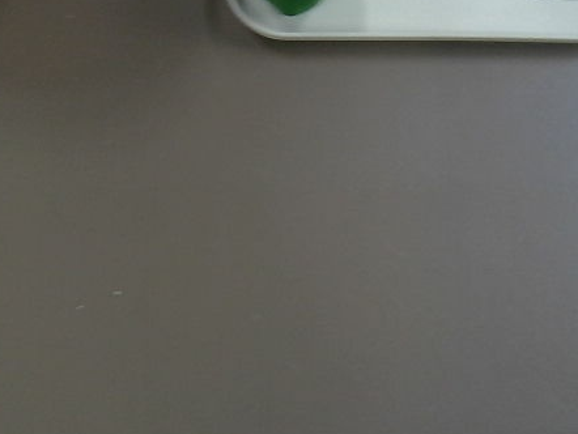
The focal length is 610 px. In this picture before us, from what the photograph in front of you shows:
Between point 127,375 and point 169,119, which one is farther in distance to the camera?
point 169,119

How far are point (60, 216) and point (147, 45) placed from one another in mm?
122

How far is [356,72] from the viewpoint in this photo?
40.9cm

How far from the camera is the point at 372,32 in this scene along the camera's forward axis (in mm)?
410

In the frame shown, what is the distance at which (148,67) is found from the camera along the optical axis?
0.396m

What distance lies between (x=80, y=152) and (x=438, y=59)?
9.60 inches

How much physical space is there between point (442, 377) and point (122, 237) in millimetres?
221

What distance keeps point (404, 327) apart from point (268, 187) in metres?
0.126

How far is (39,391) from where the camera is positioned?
1.185 feet

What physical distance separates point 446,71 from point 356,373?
0.212 m

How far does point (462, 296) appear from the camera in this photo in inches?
15.55

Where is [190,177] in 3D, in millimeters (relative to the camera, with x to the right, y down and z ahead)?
(-62, -25, 388)

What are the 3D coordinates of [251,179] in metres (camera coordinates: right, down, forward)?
(-0.024, -0.024, 0.392)

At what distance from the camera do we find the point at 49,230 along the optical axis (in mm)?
375

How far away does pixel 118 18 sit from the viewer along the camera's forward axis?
0.398m

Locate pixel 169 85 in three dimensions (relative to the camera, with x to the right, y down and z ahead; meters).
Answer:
(-0.076, -0.084, 0.395)

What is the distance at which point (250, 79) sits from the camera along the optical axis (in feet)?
1.317

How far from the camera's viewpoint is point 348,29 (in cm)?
40.9

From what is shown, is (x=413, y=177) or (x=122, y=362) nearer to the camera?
(x=122, y=362)

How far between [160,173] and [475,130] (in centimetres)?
21.2

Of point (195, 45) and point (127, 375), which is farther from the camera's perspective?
point (195, 45)
